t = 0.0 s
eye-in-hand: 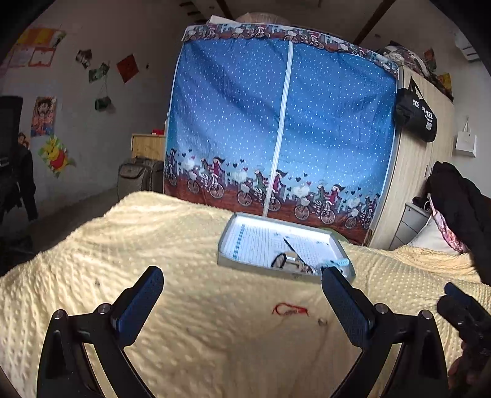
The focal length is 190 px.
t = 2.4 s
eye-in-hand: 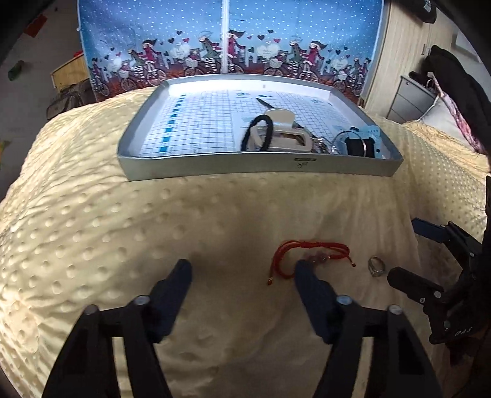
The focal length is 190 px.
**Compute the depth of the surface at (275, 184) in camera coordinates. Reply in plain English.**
The camera sees the surface at (275, 184) at a depth of 17.7 centimeters.

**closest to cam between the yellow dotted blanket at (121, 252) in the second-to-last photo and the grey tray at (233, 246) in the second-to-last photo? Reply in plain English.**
Of the two, the yellow dotted blanket at (121, 252) in the second-to-last photo and the grey tray at (233, 246) in the second-to-last photo, the one nearest the camera is the yellow dotted blanket.

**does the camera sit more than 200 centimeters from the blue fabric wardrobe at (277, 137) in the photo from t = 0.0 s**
no

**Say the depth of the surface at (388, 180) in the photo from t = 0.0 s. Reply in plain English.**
By my estimate, the surface at (388, 180) in the photo from t = 0.0 s is 106.8 centimeters from the camera.

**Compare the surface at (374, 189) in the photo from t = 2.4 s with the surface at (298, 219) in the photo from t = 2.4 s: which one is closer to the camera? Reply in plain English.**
Of the surface at (298, 219) in the photo from t = 2.4 s and the surface at (374, 189) in the photo from t = 2.4 s, the one nearer the lens is the surface at (298, 219) in the photo from t = 2.4 s.

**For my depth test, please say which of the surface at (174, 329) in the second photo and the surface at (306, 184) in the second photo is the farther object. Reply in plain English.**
From the camera's viewpoint, the farther of the surface at (174, 329) in the second photo and the surface at (306, 184) in the second photo is the surface at (306, 184) in the second photo.

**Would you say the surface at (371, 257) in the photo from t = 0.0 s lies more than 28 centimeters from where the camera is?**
yes

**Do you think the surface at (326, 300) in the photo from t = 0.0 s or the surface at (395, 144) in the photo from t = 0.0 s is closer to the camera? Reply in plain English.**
Checking the surface at (326, 300) in the photo from t = 0.0 s against the surface at (395, 144) in the photo from t = 0.0 s, the one with less depth is the surface at (326, 300) in the photo from t = 0.0 s.

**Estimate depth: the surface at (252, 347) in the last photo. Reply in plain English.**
By my estimate, the surface at (252, 347) in the last photo is 9.2 centimeters from the camera.

